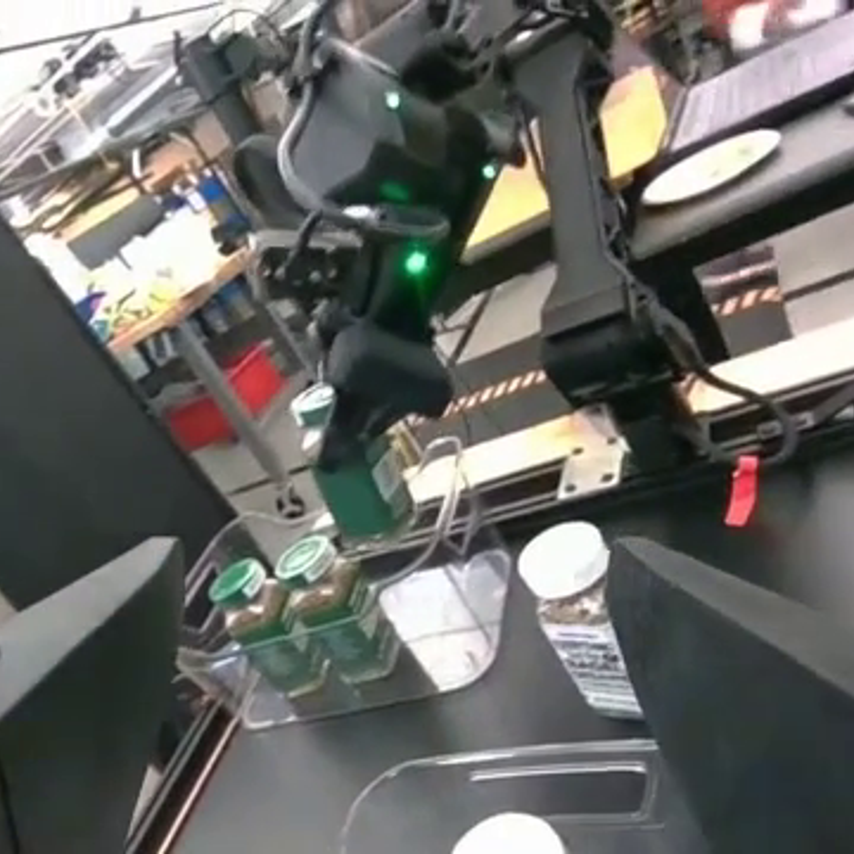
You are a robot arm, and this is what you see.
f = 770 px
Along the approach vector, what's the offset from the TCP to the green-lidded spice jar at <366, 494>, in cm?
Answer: 33.9 centimeters forward.
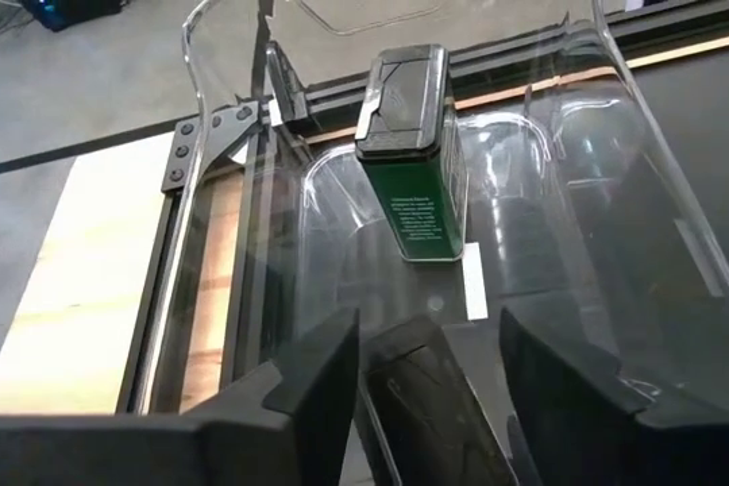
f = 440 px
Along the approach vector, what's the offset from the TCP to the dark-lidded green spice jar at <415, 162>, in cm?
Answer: 6.3 centimeters forward.
